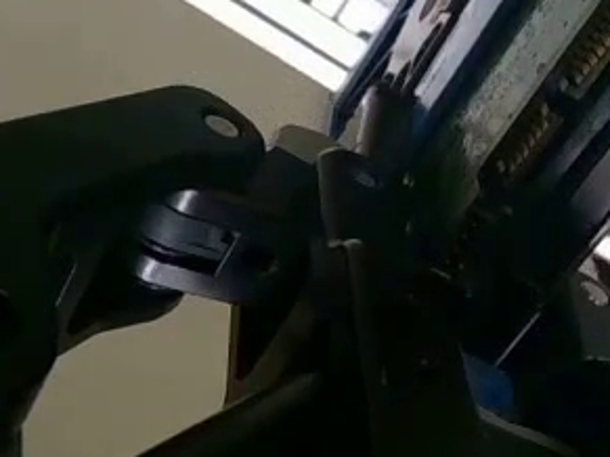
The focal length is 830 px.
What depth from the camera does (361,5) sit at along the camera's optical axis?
47.0 cm

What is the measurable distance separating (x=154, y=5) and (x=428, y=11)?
1.20m

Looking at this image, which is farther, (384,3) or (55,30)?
(55,30)

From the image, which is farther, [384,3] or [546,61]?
[384,3]

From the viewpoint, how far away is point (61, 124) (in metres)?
0.10

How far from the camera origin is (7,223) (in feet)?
0.28

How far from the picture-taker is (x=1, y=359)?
0.235 ft

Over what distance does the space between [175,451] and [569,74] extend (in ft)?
0.24

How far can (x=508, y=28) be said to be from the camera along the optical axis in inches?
5.37

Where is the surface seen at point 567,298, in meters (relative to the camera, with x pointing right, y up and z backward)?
(0.040, -0.011, -0.122)

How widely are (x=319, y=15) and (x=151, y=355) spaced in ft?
4.09

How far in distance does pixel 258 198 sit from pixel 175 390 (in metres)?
1.60

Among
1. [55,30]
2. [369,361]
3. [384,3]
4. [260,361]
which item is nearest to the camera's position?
[369,361]

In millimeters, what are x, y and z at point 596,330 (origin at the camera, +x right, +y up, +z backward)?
(42, -15, -117)

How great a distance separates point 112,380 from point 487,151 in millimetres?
1642

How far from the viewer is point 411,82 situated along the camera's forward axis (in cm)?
16.7

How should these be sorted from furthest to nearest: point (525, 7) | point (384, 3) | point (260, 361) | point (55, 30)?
1. point (55, 30)
2. point (384, 3)
3. point (525, 7)
4. point (260, 361)

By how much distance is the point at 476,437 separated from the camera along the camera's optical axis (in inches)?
3.18

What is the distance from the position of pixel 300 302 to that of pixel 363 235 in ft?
0.04

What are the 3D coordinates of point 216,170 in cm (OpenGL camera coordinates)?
(-1.1, 0.8, -11.1)

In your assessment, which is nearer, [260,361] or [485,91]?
[260,361]

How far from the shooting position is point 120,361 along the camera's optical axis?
1.66 m

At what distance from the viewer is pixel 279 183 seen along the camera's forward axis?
121 millimetres
